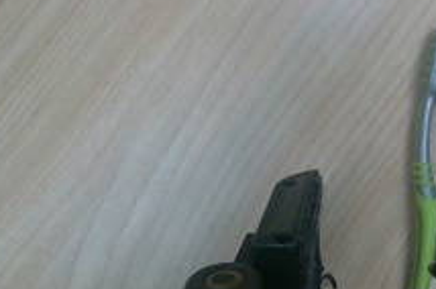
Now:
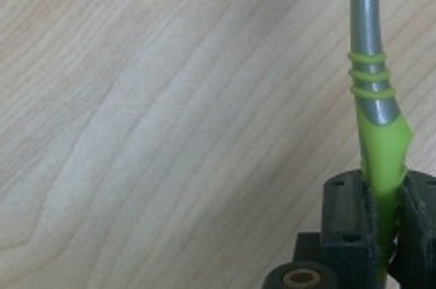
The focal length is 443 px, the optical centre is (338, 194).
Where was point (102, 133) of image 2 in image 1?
[112, 211]
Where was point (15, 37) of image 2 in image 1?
[44, 149]
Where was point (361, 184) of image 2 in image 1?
moved
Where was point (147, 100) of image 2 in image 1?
[143, 182]
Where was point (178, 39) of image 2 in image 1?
[161, 133]
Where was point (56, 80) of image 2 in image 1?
[75, 176]
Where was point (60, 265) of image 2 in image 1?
out of view
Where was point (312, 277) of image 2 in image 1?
on the gripper
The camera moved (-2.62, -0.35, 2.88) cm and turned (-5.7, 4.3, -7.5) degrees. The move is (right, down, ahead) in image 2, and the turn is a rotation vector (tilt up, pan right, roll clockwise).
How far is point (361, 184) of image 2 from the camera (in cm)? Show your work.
In image 1: it moved, so can't triangulate
Depth ≈ 10.2 cm
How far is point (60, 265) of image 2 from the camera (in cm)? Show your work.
In image 1: out of view, so can't triangulate
Depth ≈ 14.4 cm
